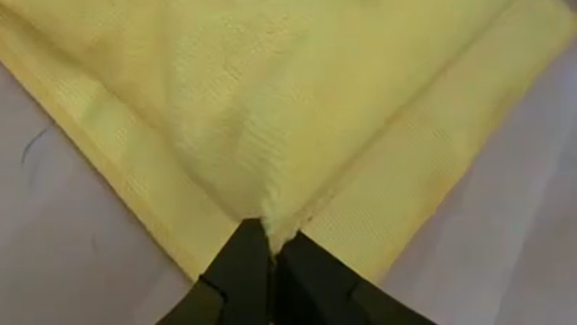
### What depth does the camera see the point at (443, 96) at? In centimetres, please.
25 centimetres

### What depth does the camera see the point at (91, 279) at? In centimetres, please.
15 centimetres

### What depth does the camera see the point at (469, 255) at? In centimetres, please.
25 centimetres

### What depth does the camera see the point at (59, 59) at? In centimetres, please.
16 centimetres

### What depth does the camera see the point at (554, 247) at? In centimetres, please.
28 centimetres

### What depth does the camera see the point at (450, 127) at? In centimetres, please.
25 centimetres

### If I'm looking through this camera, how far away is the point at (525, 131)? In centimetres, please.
29 centimetres

